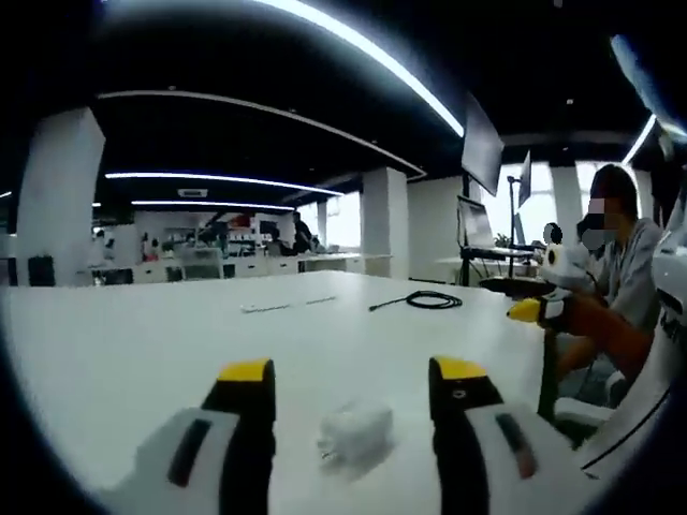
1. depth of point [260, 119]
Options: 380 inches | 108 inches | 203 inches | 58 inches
108 inches
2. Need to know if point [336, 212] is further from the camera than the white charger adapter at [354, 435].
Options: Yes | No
Yes
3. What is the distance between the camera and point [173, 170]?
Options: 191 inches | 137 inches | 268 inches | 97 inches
137 inches
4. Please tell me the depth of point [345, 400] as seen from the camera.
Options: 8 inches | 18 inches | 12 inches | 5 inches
8 inches
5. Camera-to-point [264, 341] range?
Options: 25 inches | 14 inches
14 inches
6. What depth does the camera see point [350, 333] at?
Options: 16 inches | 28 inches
16 inches
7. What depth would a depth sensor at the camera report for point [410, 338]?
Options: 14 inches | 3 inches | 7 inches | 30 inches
14 inches
